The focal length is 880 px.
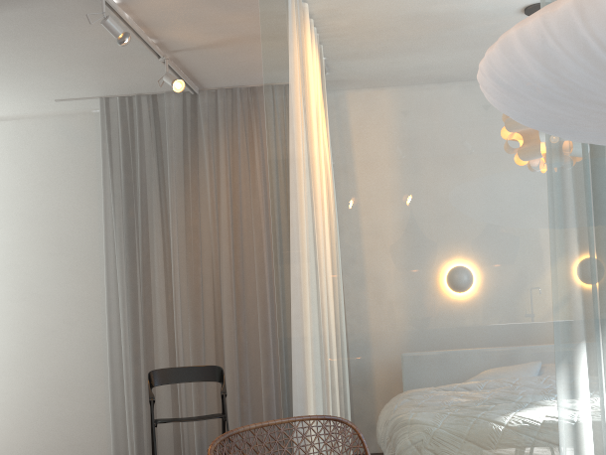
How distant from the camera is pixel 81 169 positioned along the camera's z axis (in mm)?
7090

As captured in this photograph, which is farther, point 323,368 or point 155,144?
point 155,144

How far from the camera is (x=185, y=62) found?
6.00m

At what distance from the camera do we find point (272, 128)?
3524mm

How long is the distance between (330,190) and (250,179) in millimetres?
3118

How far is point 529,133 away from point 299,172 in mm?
908

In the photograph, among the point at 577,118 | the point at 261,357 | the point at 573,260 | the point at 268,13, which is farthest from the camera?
the point at 261,357

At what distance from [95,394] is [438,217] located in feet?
14.1

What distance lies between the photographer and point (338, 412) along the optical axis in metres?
3.37

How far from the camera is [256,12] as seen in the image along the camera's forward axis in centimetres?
513

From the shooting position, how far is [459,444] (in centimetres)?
330

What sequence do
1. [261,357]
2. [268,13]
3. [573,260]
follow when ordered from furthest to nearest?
1. [261,357]
2. [268,13]
3. [573,260]

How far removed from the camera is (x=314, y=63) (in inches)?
139

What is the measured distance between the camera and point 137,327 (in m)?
6.52

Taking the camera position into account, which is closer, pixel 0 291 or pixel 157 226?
pixel 157 226

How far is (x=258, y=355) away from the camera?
643 centimetres

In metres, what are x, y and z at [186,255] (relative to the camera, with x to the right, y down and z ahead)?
(-0.85, 0.21, 6.54)

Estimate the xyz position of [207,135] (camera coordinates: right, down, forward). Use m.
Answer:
(-0.70, -0.67, 6.60)

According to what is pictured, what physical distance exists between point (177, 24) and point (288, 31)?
1.89m

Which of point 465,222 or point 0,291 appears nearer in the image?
point 465,222

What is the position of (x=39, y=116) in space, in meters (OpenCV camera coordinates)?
(-2.06, -0.86, 7.18)

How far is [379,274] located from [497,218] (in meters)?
0.51

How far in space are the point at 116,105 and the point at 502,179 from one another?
13.3 ft
